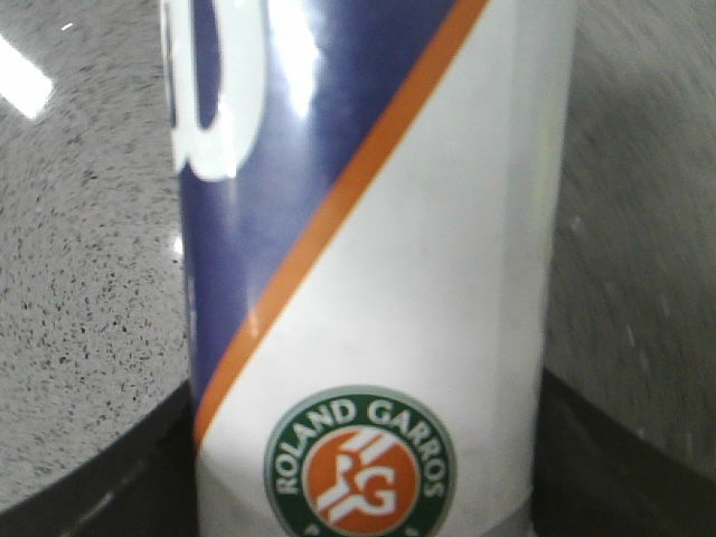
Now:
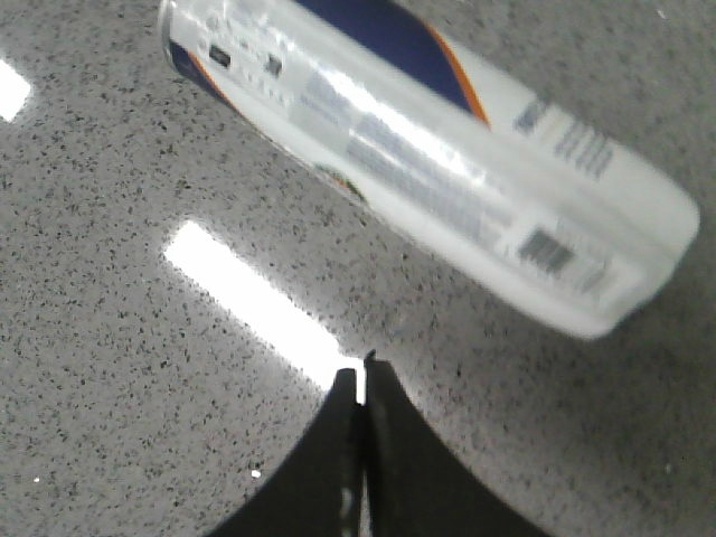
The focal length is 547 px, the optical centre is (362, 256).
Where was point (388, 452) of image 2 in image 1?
on the gripper
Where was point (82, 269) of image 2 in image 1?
out of view
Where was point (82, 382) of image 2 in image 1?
out of view
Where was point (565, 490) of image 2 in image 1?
hidden
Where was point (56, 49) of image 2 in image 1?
out of view
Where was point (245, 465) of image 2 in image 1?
hidden
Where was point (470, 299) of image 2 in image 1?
hidden
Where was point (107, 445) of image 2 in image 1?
out of view
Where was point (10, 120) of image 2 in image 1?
out of view
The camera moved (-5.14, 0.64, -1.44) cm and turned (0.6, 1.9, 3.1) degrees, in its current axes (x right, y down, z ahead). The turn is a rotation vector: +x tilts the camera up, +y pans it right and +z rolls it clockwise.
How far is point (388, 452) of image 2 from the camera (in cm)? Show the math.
In image 1: it moves with the camera, so can't triangulate
Depth by eye ≈ 8.1 cm
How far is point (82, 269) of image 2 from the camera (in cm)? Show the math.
In image 1: out of view, so can't triangulate
Depth by eye ≈ 25.6 cm
